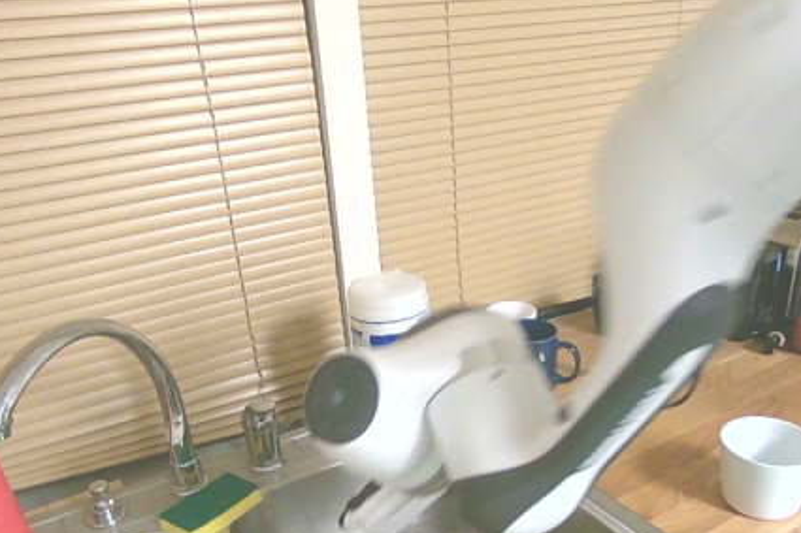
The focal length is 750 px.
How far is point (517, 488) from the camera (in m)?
0.500
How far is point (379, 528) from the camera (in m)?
0.709
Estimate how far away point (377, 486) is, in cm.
67.8
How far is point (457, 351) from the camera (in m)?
0.554
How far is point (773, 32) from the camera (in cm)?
36.2
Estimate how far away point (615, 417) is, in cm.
45.9
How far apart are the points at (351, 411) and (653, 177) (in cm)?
25.6
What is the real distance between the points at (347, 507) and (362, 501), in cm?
1.4
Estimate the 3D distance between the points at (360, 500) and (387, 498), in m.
0.025
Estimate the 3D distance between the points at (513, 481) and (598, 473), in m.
0.061
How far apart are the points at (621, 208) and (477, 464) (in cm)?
20.2
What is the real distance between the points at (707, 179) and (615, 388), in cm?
13.2
